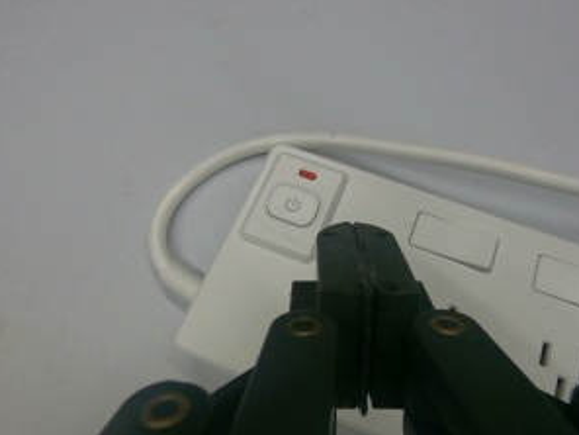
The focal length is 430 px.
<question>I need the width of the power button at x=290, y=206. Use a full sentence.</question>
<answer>Measured across, the power button at x=290, y=206 comes to 1.4cm.</answer>
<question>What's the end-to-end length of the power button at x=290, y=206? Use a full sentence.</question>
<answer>Measured end to end, the power button at x=290, y=206 is approximately 1.9cm.</answer>
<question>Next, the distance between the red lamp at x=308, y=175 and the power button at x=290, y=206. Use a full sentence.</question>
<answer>distance from the red lamp at x=308, y=175 to the power button at x=290, y=206 is roughly 1.5cm</answer>
